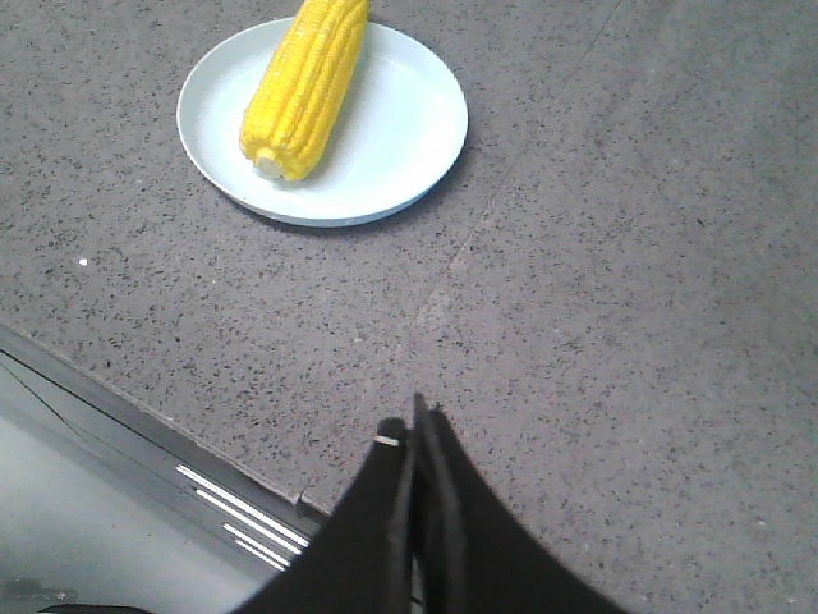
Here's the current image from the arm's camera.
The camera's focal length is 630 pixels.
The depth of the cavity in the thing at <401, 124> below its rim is 0.7 in.
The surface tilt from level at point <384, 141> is 0°.
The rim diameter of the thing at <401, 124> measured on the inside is 6.9 in.
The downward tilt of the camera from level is 59°.
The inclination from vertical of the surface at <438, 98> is 50°.
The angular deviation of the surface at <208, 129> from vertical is 68°.
